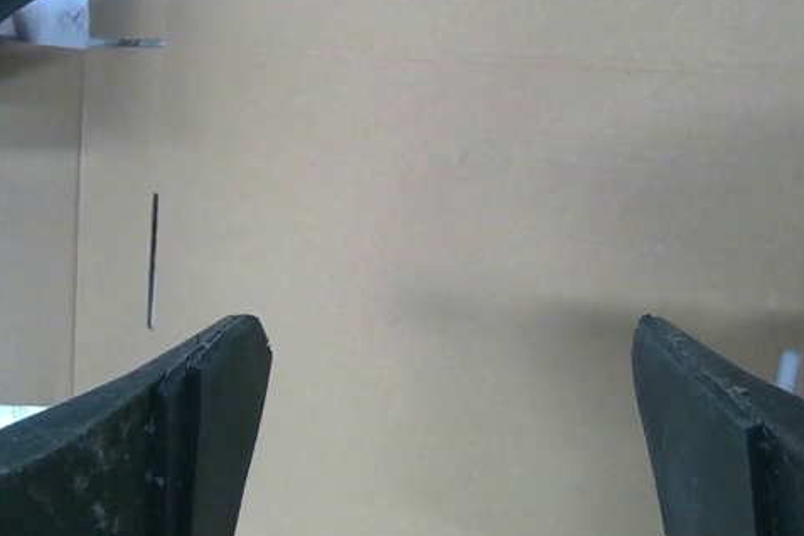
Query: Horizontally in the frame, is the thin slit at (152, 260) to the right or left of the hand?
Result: left
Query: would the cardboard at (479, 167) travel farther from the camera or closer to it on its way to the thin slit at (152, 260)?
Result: farther
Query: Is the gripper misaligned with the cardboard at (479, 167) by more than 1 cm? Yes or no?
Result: yes
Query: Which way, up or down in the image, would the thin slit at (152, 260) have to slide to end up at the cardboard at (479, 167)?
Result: up
